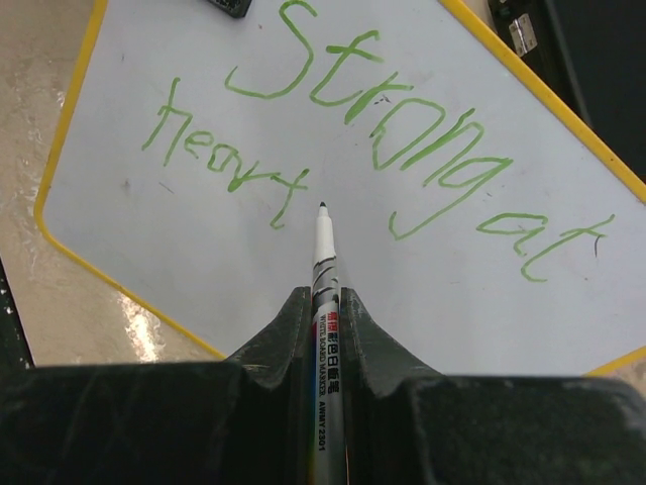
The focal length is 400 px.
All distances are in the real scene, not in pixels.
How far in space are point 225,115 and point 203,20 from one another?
43 millimetres

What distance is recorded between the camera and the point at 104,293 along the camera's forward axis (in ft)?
0.960

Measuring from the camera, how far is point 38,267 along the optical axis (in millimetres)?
283

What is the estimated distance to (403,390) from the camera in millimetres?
37

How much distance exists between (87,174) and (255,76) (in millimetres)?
130

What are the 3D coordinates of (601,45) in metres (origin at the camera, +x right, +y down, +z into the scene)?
(0.241, -0.182, 0.351)

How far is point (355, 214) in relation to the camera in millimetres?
212

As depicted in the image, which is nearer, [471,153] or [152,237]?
[471,153]

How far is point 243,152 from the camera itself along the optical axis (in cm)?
20.9

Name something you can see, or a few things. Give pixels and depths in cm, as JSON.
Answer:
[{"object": "white marker", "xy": [323, 253], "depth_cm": 15.6}]

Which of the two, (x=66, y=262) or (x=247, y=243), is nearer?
(x=247, y=243)

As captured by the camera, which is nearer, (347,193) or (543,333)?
(347,193)

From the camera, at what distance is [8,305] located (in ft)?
0.904

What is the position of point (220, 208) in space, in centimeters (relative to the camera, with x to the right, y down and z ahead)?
(-6.4, -2.4, 23.1)

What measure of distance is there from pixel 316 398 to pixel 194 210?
168 mm

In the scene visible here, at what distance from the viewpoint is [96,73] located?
0.204 meters

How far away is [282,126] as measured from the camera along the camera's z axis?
19.7 cm

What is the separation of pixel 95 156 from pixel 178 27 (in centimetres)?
9.6
